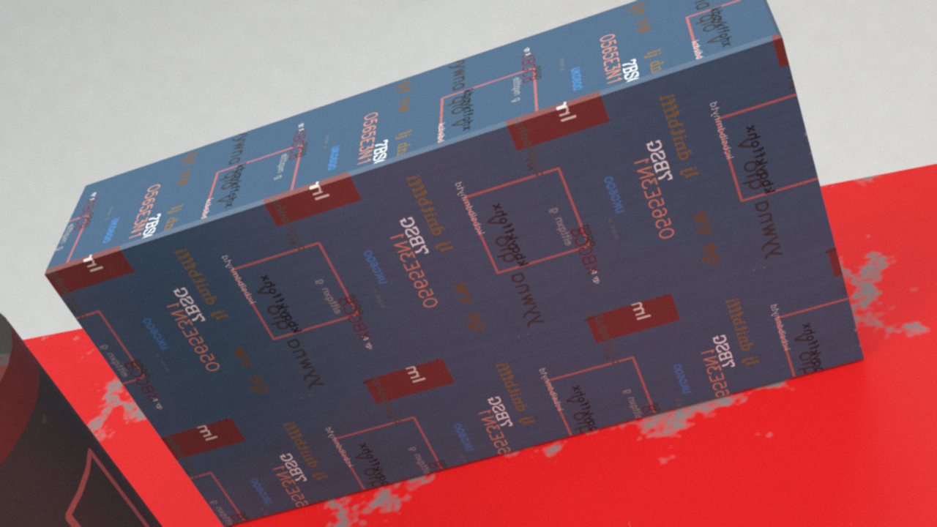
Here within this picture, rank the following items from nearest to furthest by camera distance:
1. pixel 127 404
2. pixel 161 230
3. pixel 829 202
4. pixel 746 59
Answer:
pixel 746 59 → pixel 161 230 → pixel 829 202 → pixel 127 404

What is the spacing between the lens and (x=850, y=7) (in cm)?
165.8

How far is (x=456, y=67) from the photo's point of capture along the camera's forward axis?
0.976 ft

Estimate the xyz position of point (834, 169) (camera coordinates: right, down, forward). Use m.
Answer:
(0.403, -0.104, 1.402)

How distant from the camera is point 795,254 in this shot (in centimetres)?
28.8

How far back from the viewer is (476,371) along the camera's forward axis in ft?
1.015

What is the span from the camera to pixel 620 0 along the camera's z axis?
191.9 cm

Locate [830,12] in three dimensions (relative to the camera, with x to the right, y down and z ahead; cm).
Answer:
(47.4, -32.8, 166.7)

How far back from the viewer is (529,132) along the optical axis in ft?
0.885

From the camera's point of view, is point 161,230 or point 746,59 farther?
point 161,230

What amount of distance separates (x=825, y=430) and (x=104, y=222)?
0.576 ft

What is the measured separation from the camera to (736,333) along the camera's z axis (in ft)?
0.989

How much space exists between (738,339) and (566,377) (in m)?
0.042

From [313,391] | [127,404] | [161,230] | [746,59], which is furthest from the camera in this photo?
[127,404]

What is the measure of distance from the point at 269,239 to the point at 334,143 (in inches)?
1.04

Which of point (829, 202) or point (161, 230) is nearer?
point (161, 230)

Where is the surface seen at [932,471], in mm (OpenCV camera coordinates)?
(100, 45, 274)

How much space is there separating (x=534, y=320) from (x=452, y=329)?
2.0 centimetres

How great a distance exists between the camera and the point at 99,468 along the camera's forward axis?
0.801 feet

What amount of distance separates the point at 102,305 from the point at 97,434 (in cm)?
11.5

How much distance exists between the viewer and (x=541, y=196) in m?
0.279

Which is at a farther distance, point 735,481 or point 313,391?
point 313,391

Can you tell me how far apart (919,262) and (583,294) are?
0.094 metres
